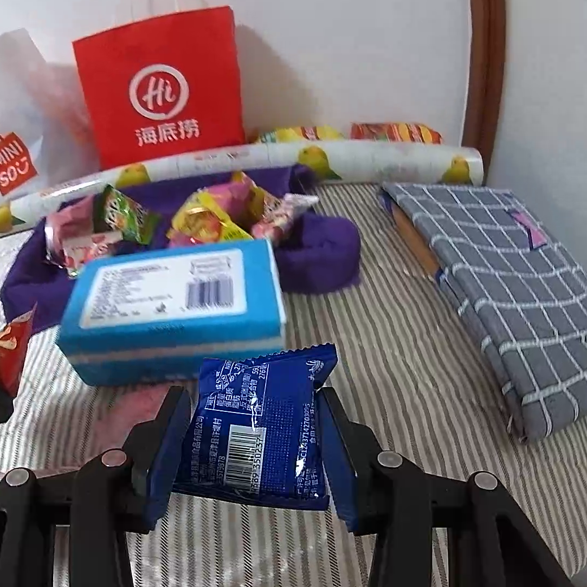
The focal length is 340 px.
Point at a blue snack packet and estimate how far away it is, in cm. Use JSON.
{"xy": [250, 446], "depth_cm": 10.1}
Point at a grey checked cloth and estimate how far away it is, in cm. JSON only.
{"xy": [517, 275], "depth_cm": 26.1}
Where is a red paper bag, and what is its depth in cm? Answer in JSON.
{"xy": [159, 81], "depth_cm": 36.9}
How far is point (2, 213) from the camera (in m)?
0.416
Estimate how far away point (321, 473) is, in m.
0.096
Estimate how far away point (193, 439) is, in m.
0.105
